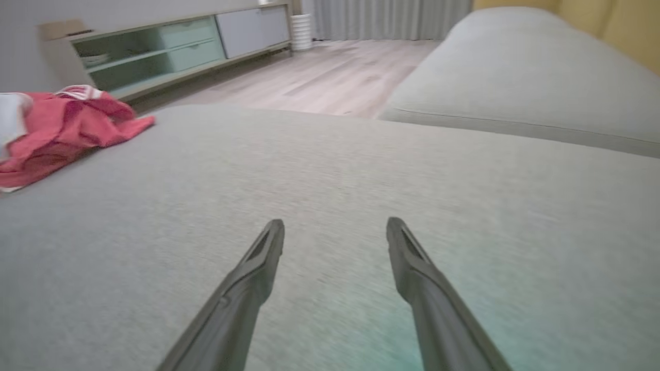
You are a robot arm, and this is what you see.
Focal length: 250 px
I need to know which is nearer the camera, the surface at <152, 46> or the surface at <426, 223>.
The surface at <426, 223>

I need to know which is nearer the camera, the surface at <554, 51> or the surface at <579, 292>.
The surface at <579, 292>

I need to know which is nearer the camera, the surface at <181, 16> or the surface at <262, 19>.
The surface at <181, 16>

Distance of the surface at <295, 250> from the lens?
About 0.163 m

How far are the surface at <426, 223> and the surface at <262, 19> from each other?
About 2.840 m

